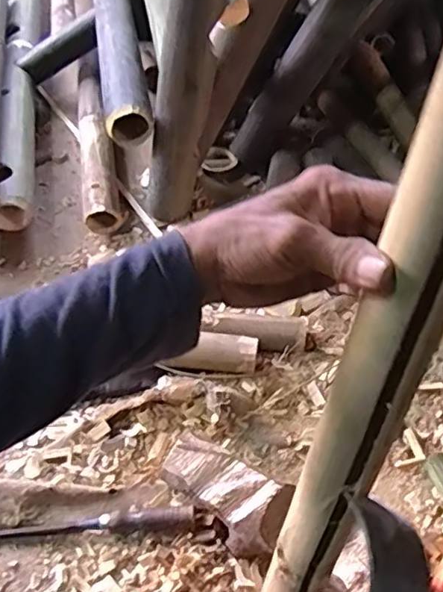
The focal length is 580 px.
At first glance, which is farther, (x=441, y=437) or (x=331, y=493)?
(x=441, y=437)

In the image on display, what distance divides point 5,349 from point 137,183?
0.75 metres

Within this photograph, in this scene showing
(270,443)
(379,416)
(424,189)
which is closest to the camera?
(424,189)

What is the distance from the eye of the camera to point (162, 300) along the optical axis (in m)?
0.35

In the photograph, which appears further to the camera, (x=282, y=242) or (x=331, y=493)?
(x=331, y=493)

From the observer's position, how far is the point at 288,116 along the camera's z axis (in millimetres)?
1038

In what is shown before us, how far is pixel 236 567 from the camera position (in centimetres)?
65.5

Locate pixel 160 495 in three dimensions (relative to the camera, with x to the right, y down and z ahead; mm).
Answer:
(-73, 242, 710)

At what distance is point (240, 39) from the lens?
34.04 inches

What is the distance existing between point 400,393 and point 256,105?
802 mm

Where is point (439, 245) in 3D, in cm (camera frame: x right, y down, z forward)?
(11.3, -2.6, 29.5)

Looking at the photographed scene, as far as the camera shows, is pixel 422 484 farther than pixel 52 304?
Yes

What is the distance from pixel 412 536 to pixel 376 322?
165mm

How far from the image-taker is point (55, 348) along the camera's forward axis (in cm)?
34.1

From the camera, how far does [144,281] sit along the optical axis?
35.2cm

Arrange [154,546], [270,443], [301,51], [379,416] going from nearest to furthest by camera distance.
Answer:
[379,416]
[154,546]
[270,443]
[301,51]

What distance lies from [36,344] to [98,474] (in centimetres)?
43.8

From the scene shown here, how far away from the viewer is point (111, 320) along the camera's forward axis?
1.143ft

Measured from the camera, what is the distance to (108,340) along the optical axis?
35.4 centimetres

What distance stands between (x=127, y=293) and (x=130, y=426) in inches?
17.50

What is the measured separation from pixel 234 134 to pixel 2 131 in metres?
0.41

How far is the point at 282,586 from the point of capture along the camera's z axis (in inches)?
20.03

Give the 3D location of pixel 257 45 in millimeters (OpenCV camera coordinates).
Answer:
(57, -381, 895)
